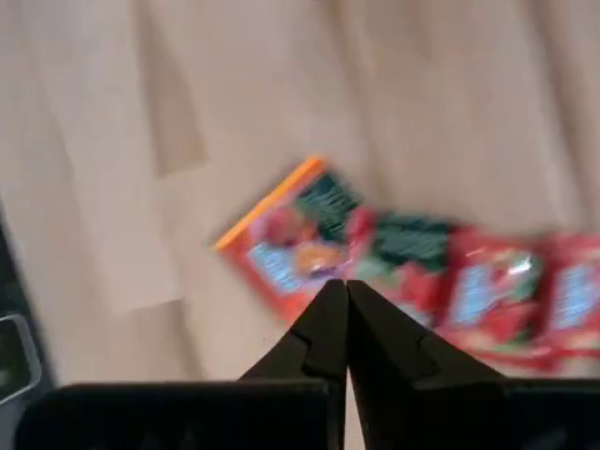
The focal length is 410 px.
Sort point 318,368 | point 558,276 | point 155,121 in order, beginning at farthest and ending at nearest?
point 155,121 > point 558,276 > point 318,368

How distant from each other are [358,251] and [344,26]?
12.1 cm

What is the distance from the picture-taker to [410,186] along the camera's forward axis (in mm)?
217

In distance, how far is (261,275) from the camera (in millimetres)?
228

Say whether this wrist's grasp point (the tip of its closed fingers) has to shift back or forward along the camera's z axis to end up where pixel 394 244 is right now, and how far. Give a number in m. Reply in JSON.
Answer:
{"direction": "forward", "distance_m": 0.108}

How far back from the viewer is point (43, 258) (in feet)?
0.798

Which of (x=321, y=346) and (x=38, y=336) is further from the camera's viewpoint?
(x=38, y=336)

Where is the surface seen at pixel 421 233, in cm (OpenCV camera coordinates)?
(6.5, 0.4, 21.5)

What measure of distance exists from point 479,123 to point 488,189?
0.116 feet

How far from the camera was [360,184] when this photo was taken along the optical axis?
22.0 cm

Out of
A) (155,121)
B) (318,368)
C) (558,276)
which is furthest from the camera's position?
(155,121)

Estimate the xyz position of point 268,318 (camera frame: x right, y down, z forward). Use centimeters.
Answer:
(-1.8, 5.3, 23.1)

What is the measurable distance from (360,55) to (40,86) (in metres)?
0.184

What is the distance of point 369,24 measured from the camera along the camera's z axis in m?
0.214

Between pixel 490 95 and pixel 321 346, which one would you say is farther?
pixel 490 95

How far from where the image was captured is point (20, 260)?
24.5 cm

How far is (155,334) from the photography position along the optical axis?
23.9 cm

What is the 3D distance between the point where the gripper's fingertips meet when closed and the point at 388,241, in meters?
0.114

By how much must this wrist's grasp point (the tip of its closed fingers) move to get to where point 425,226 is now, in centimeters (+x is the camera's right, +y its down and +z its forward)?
(5.4, -1.8, 10.6)

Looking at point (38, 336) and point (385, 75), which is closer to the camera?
point (385, 75)

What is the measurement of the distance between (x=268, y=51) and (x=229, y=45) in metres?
0.022

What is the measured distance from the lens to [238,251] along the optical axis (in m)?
0.229

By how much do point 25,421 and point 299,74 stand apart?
0.689 feet

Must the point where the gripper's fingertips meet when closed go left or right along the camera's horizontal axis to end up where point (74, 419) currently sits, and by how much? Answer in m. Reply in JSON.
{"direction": "left", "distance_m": 0.033}

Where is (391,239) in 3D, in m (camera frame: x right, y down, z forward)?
(0.049, 0.008, 0.217)

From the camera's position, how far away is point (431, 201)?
0.217m

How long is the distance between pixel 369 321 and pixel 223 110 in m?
0.178
